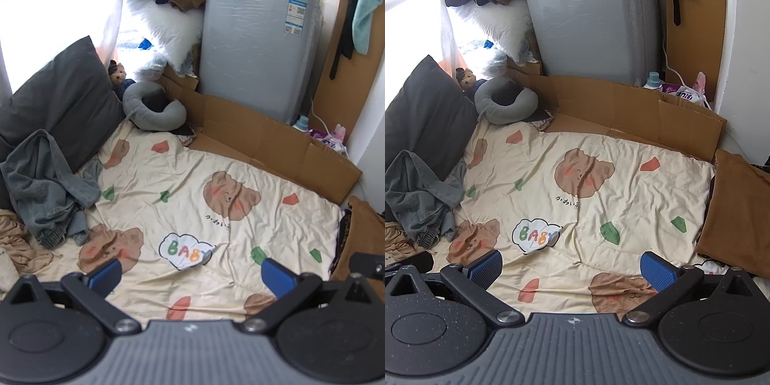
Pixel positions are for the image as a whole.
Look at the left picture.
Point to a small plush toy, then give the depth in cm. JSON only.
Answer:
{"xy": [117, 74], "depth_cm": 85.5}

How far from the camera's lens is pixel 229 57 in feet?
2.530

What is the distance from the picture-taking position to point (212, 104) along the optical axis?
0.938 m

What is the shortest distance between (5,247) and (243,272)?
2.360ft

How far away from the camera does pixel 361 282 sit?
0.070m

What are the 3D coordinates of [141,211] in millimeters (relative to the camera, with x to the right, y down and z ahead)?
(-166, 64, 707)

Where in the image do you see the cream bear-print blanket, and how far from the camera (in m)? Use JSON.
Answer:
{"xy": [193, 192], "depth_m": 0.776}

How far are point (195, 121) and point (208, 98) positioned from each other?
150mm

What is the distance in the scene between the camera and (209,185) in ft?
2.634

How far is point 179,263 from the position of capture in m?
0.587

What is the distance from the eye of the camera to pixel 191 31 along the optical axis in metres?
0.747

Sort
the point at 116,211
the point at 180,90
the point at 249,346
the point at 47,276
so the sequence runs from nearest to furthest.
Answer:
the point at 249,346 < the point at 47,276 < the point at 116,211 < the point at 180,90

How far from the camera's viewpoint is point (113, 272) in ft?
0.381

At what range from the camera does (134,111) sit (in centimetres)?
83.5

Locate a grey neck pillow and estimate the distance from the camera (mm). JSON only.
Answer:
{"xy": [152, 108], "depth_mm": 903}

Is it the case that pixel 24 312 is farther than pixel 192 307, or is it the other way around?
pixel 192 307

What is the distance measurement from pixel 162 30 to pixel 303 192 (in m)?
0.891

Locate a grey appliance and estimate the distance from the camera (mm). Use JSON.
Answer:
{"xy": [258, 59], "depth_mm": 715}

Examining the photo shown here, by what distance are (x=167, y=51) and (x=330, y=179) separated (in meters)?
0.847

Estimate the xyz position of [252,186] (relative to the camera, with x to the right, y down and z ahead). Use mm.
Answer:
(231, -26, 819)

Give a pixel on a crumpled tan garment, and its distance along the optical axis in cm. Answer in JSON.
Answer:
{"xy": [12, 240], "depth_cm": 49.9}

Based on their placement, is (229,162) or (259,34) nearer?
(259,34)

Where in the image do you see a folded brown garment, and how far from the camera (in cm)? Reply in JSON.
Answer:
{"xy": [368, 236], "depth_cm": 54.9}
